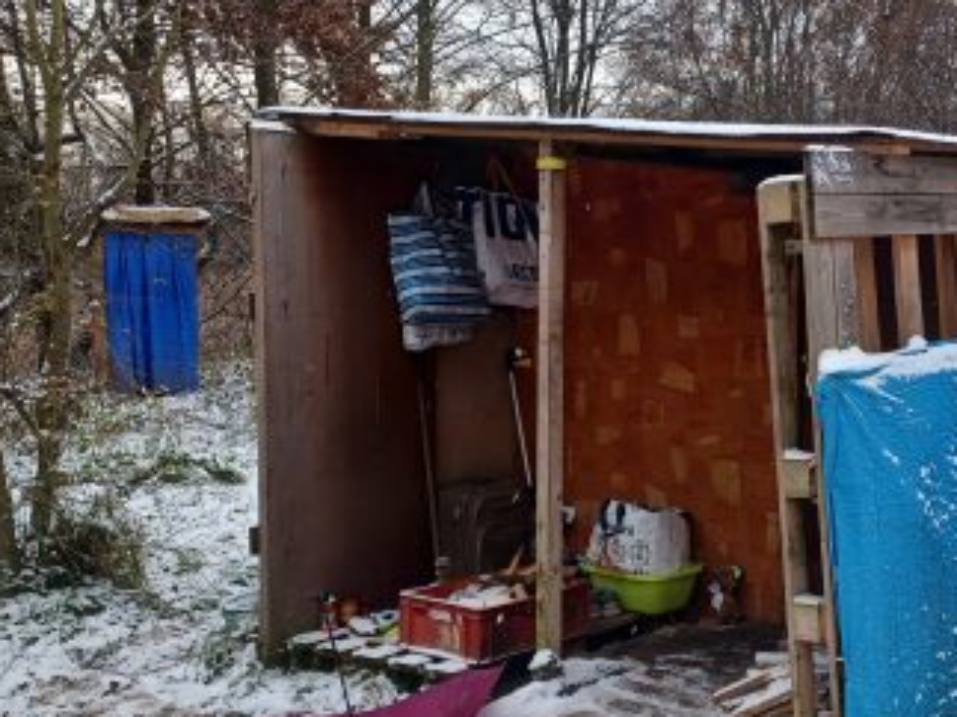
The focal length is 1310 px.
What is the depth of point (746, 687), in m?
5.039
